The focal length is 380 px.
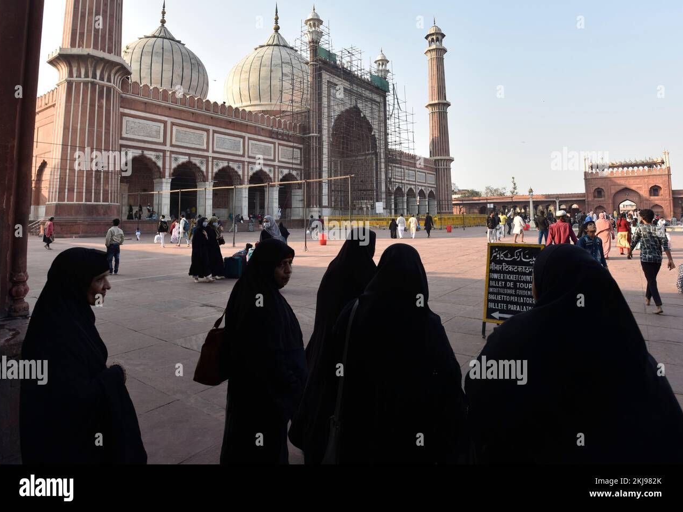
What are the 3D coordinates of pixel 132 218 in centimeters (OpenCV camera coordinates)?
(-1265, -231, 2321)

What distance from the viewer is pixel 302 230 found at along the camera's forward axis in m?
27.3

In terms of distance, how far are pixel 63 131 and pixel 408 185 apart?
105ft

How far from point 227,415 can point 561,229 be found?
21.8 ft

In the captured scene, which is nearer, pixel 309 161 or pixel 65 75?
pixel 65 75

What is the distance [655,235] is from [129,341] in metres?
6.52

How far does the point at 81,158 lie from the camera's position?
18242mm

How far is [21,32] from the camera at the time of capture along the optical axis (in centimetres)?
244

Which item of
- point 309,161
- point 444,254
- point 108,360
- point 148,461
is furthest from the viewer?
point 309,161

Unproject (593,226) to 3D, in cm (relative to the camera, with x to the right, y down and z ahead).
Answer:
(438, -52, 670)

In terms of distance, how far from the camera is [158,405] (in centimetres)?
263

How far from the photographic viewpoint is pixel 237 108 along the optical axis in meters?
27.1

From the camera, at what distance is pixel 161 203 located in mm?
22951

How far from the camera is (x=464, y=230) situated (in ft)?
92.6

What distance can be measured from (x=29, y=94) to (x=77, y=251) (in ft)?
5.29

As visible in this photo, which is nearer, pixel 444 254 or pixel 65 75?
pixel 444 254

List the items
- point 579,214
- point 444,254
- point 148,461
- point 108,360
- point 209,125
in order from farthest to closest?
point 209,125 → point 579,214 → point 444,254 → point 108,360 → point 148,461

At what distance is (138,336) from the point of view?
4107 mm

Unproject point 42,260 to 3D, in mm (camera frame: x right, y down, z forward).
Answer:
(-7778, 107, 9953)

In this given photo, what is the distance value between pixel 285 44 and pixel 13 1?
1524 inches

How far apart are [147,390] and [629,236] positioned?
1366 centimetres

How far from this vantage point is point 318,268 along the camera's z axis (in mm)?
9217

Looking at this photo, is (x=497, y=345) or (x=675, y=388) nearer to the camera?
(x=497, y=345)
